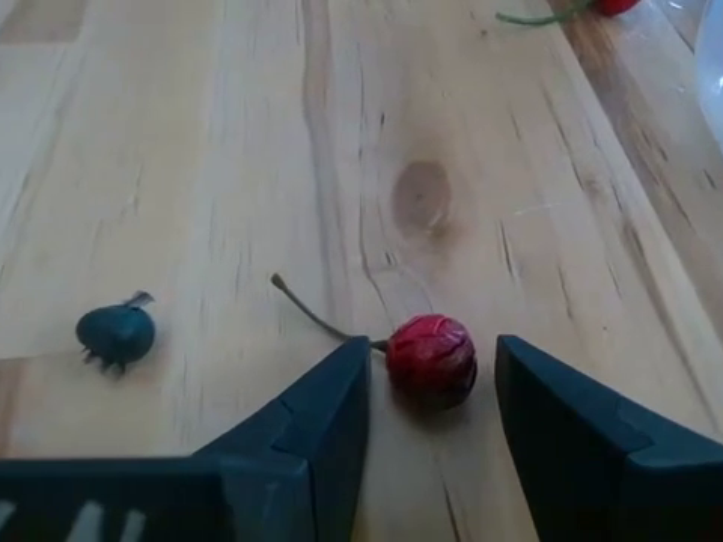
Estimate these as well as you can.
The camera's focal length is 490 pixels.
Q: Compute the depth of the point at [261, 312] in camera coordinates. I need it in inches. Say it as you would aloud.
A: Five inches.
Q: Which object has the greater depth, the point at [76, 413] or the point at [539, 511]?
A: The point at [76, 413].
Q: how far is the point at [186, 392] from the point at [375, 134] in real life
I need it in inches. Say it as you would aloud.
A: Four inches.
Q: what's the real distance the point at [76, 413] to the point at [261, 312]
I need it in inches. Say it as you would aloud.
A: Two inches.
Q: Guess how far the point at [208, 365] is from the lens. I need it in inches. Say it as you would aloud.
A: Four inches.
